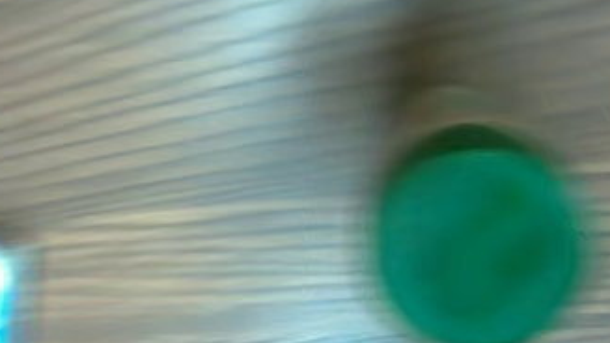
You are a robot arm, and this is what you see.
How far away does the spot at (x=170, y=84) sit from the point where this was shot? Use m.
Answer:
Maybe 0.259 m.
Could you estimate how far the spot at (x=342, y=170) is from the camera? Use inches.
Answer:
10.3 in.
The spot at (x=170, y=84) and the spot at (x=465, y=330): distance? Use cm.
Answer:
Best guess: 15.8 cm.
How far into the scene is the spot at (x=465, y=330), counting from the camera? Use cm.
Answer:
About 17.2 cm.
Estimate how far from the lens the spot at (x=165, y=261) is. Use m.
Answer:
I'd say 0.290 m.
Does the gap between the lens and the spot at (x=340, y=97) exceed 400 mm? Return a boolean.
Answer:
False
